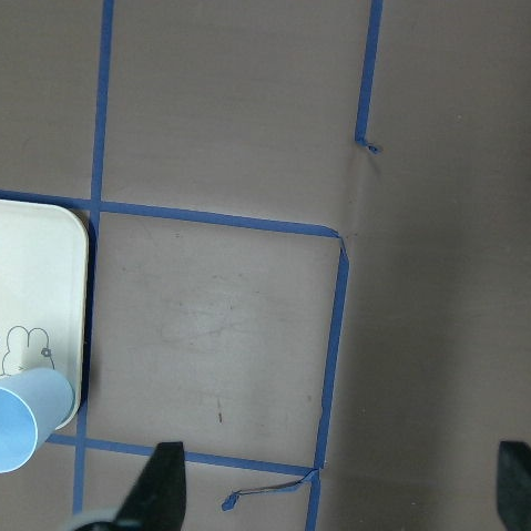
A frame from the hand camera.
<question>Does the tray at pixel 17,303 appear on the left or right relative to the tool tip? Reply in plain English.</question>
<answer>Relative to my fingers, the tray at pixel 17,303 is on my left.</answer>
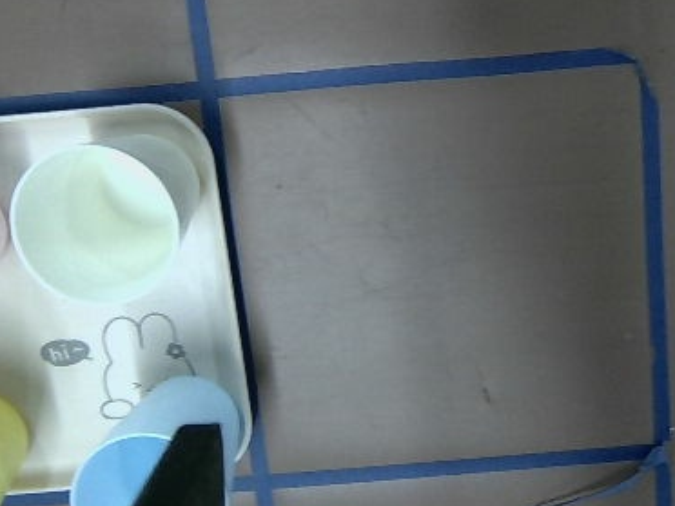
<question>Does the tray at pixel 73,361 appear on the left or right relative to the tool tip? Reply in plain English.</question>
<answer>Relative to my fingers, the tray at pixel 73,361 is on my left.</answer>
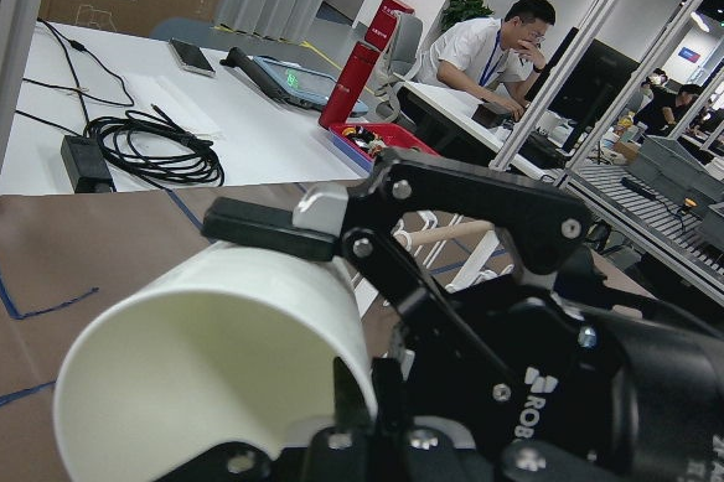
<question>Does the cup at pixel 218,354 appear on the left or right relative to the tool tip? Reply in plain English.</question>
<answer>Relative to my fingers, the cup at pixel 218,354 is on my left.</answer>
